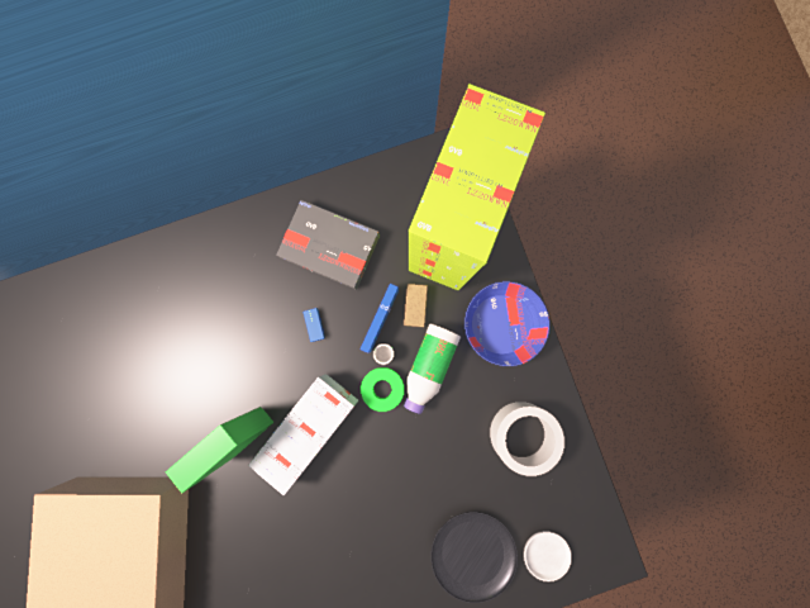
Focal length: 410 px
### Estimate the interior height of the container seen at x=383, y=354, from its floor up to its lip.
Approx. 3.0 centimeters.

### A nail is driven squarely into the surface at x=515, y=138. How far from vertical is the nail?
Approx. 0°.

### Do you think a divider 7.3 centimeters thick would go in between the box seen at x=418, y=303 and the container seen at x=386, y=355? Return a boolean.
False

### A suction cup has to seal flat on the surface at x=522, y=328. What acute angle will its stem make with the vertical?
Approx. 0°.

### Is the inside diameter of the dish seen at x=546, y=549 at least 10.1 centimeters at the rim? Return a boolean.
False

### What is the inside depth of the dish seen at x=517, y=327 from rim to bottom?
Approx. 4.0 centimeters.

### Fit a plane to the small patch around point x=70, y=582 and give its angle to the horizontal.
Approx. 0°.

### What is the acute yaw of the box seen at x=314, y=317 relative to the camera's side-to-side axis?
Approx. 75°.

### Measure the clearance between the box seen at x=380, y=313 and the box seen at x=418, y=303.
Approx. 1.4 centimeters.

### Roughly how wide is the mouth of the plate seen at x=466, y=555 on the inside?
Approx. 13.3 centimeters.

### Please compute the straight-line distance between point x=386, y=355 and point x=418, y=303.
Approx. 10.2 centimeters.

